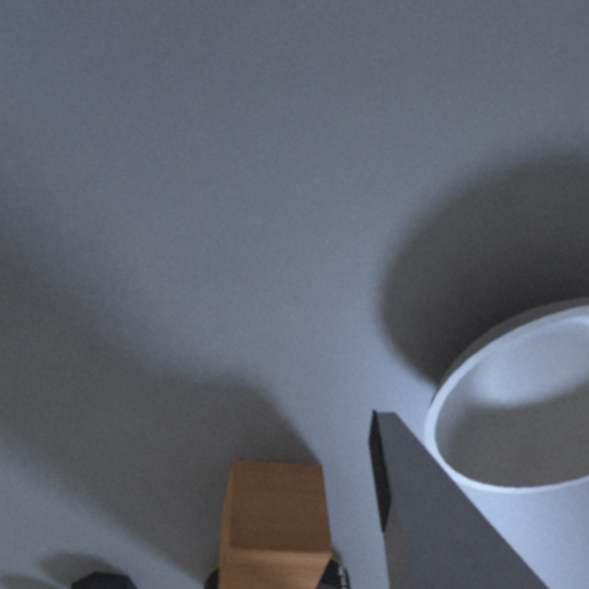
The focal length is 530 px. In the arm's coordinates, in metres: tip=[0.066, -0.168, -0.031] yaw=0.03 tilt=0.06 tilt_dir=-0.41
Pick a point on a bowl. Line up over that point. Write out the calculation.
Bowl: pixel (564, 394)
Going straight down, the gripper lands at: (164, 274)
Gap right in the image ~ 0.122 m
Gap up in the image ~ -0.049 m
Image right, in the arm's axes = (cos(yaw), sin(yaw)) = (cos(0.03), sin(0.03)) = (1.000, 0.030)
Image up, in the arm's axes = (-sin(yaw), cos(yaw)) = (-0.030, 1.000)
Move = gap right * image right + gap up * image up = 0.122 * (1.000, 0.030) + (-0.049) * (-0.030, 1.000) = (0.123, -0.045) m
Goal = tip + move = (0.066, -0.168) + (0.123, -0.045) = (0.189, -0.213) m
Distance to move = sqrt(0.123**2 + (-0.045)**2) = 0.131 m
Lined up already (within 0.02 m)? 0.131 >= 0.02, so no
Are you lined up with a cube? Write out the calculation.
Cube: pixel (274, 530)
Going straight down, the gripper lands at: (164, 274)
Gap right in the image ~ 0.027 m
Gap up in the image ~ -0.083 m
Image right, in the arm's axes = (cos(yaw), sin(yaw)) = (cos(0.03), sin(0.03)) = (1.000, 0.030)
Image up, in the arm's axes = (-sin(yaw), cos(yaw)) = (-0.030, 1.000)
Move = gap right * image right + gap up * image up = 0.027 * (1.000, 0.030) + (-0.083) * (-0.030, 1.000) = (0.029, -0.082) m
Goal = tip + move = (0.066, -0.168) + (0.029, -0.082) = (0.095, -0.250) m
Distance to move = sqrt(0.029**2 + (-0.082)**2) = 0.087 m
Lined up (within 0.02 m)? 0.087 >= 0.02, so no
